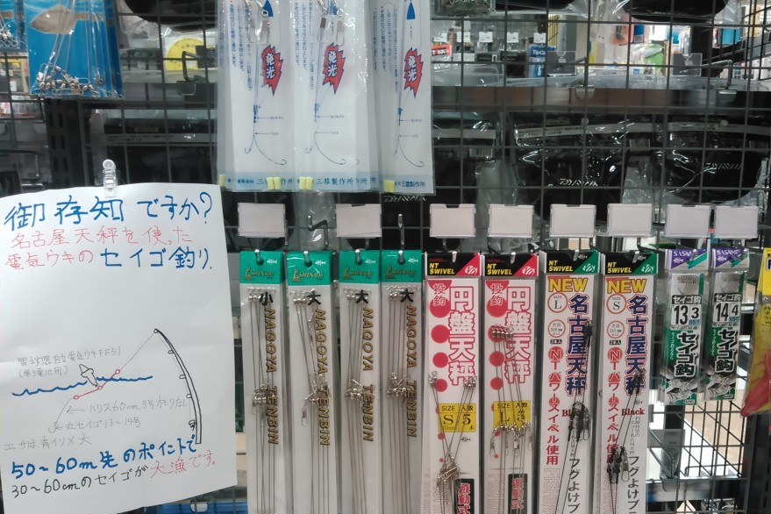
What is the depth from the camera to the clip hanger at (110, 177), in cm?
89.5
